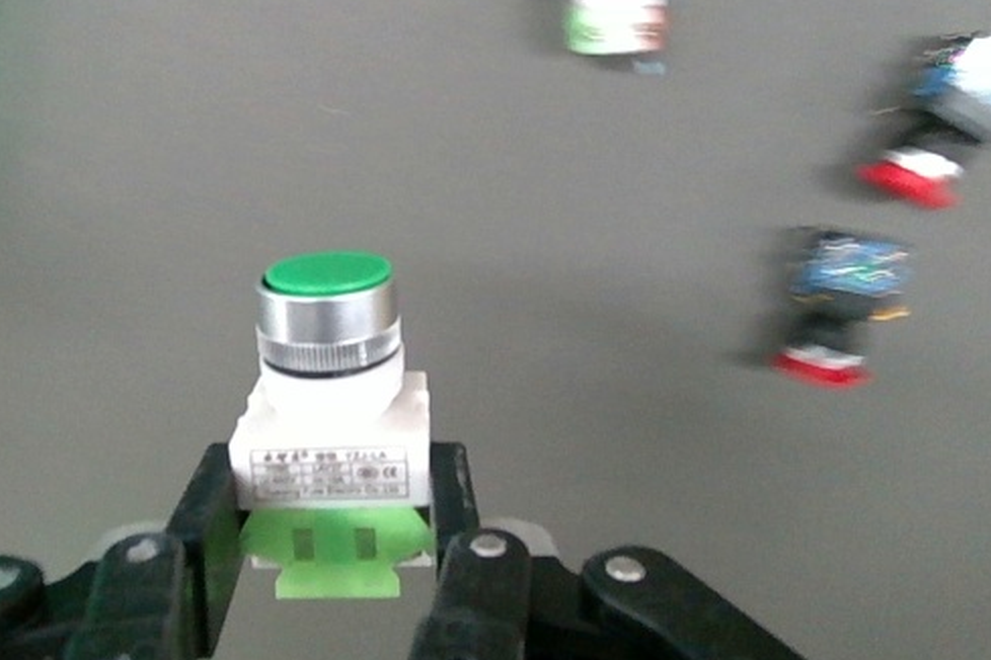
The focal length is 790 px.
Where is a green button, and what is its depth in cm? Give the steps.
Location: (333, 272)
Edges: (266, 274), (390, 274)
Span in the image = 390 − 266 = 124 px
Physical span ≈ 2.4 cm
Distance = focal length × physical span / span in the image = 790 × 2.4 / 124 = 15.3 cm
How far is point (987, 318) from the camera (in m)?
0.403
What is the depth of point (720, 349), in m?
0.419
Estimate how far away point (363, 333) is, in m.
0.141
